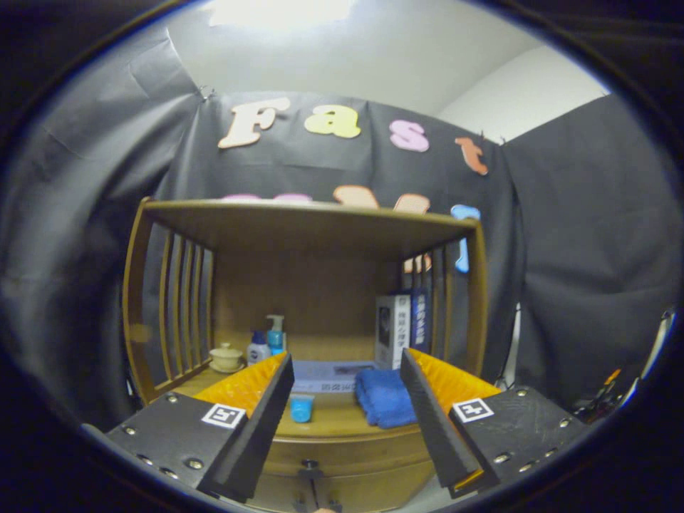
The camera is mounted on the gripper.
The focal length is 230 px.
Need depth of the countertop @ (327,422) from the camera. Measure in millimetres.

about 285 millimetres

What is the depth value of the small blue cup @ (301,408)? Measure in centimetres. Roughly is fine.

about 29 centimetres

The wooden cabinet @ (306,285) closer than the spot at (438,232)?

no

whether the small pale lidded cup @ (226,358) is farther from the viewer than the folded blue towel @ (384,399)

yes

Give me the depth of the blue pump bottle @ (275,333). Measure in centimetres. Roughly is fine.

about 50 centimetres

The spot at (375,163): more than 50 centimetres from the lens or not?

yes

